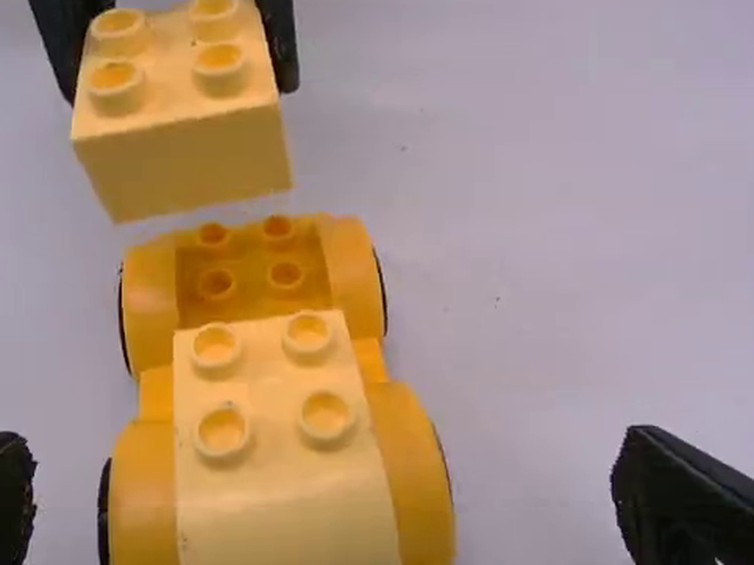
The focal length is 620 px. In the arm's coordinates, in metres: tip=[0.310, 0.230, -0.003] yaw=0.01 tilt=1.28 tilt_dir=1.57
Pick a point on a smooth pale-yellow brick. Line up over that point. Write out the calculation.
Smooth pale-yellow brick: pixel (199, 155)
Spot straight below the gripper: (327, 464)
Error right in the image ≈ -0.021 m
Error up in the image ≈ 0.033 m
Image right, in the arm's axes = (cos(yaw), sin(yaw)) = (cos(0.01), sin(0.01)) = (1.000, 0.010)
Image up, in the arm's axes = (-sin(yaw), cos(yaw)) = (-0.010, 1.000)
Move = error right × image right + error up × image up = -0.021 × (1.000, 0.010) + 0.033 × (-0.010, 1.000) = (-0.021, 0.033) m
Goal = tip + move = (0.310, 0.230) + (-0.021, 0.033) = (0.289, 0.263) m
Length of the move = √((-0.021)² + 0.033²) = 0.039 m
Lined up before the move (within 0.02 m)? 0.039 ≥ 0.02, so no
